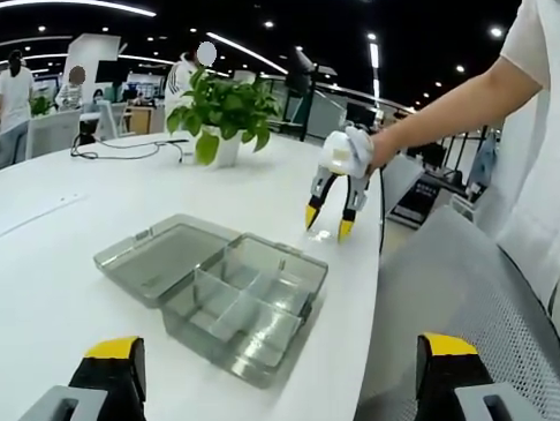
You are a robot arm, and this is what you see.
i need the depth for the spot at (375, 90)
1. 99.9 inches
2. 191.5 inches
2

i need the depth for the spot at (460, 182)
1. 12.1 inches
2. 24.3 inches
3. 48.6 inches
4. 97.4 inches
4

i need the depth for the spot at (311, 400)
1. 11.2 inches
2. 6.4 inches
2

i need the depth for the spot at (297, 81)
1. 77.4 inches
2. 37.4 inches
1

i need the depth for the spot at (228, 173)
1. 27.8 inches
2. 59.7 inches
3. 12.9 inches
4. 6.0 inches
1

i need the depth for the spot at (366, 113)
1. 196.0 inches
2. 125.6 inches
1

